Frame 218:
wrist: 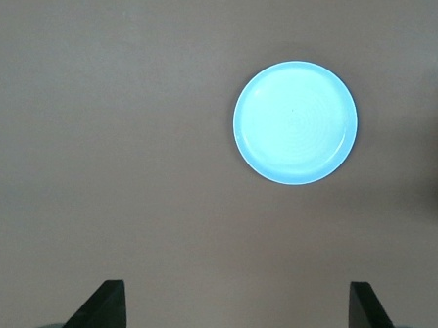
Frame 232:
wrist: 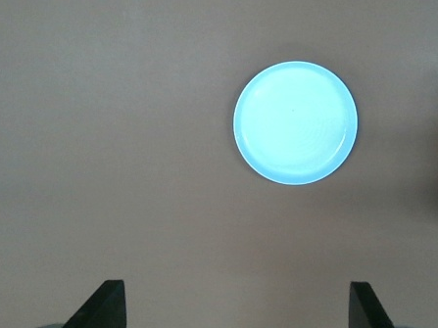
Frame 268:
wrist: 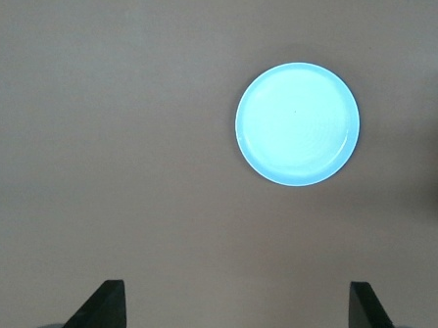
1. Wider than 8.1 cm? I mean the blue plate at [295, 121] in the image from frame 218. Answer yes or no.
yes
